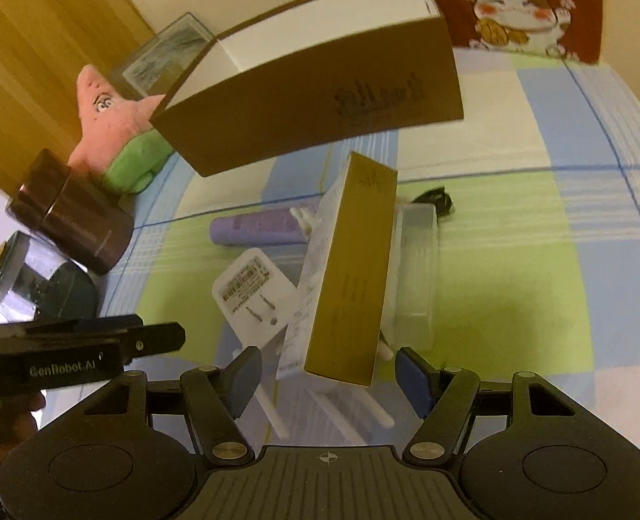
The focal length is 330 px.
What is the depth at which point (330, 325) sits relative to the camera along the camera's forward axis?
6.27 inches

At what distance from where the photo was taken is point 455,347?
8.08 inches

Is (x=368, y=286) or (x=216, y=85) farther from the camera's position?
(x=216, y=85)

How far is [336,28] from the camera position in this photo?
1.429 ft

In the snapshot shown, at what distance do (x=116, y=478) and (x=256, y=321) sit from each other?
0.197m

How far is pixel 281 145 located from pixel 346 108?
94 millimetres

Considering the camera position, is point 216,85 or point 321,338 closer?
point 321,338

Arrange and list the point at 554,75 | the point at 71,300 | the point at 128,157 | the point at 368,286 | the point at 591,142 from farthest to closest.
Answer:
1. the point at 128,157
2. the point at 71,300
3. the point at 554,75
4. the point at 591,142
5. the point at 368,286

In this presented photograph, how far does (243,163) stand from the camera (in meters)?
0.405

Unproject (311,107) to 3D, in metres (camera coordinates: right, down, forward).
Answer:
(-0.009, -0.156, 0.318)

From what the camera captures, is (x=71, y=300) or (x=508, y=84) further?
(x=71, y=300)

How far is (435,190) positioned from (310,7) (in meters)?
0.378

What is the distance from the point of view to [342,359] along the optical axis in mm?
155

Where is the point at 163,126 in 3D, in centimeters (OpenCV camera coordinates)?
(-18.9, -16.2, 35.2)

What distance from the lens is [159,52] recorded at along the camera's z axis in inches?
20.93

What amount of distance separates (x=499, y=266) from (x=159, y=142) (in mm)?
504

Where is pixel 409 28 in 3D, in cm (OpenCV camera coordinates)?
(7.3, -19.5, 22.5)

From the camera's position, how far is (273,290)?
0.812ft

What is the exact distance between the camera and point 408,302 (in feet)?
0.585

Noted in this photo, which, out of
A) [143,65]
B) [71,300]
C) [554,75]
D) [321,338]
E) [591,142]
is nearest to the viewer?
[321,338]

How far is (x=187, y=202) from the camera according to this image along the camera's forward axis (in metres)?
0.424

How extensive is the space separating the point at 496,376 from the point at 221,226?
0.902ft

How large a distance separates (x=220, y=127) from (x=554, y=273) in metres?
0.357
